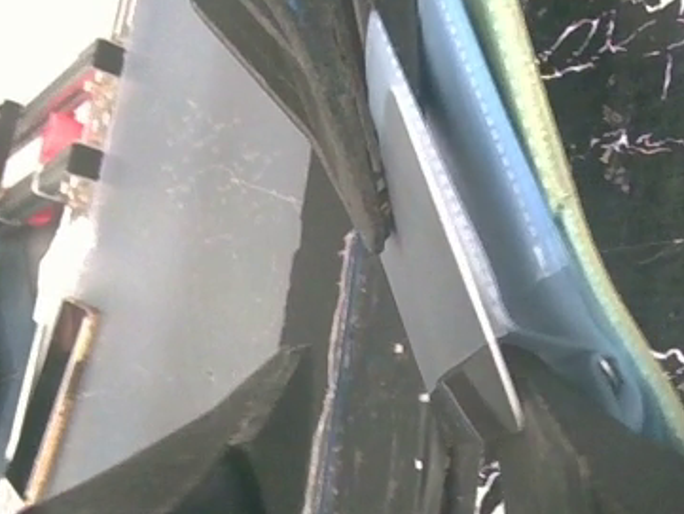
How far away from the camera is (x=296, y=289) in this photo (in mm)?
438

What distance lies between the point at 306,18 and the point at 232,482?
0.084m

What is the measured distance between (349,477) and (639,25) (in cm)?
22.4

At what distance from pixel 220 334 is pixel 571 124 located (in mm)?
269

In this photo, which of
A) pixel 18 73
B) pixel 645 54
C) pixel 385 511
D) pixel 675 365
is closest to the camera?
pixel 675 365

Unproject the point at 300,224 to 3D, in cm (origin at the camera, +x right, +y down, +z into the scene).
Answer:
(-2.2, -1.8, 45.4)

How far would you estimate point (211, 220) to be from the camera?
554mm

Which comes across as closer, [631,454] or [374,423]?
[631,454]

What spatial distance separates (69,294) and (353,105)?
0.665 m

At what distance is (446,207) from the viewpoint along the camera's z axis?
119mm

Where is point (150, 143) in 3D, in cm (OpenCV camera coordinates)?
(-15.7, -9.4, 69.6)

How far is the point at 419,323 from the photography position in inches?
5.90

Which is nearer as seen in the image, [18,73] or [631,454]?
[631,454]

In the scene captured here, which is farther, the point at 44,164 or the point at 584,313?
the point at 44,164

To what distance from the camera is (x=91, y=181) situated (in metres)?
0.796

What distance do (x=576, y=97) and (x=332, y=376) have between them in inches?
6.72

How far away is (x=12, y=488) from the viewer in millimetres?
709

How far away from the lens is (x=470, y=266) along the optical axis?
4.57 inches

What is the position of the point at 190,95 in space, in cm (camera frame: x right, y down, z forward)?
(-11.5, -12.4, 64.6)

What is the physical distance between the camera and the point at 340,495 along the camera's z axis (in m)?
0.369

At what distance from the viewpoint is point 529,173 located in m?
0.114

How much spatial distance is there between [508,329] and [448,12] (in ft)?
0.159

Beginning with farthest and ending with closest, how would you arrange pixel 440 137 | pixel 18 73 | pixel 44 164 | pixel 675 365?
1. pixel 18 73
2. pixel 44 164
3. pixel 675 365
4. pixel 440 137
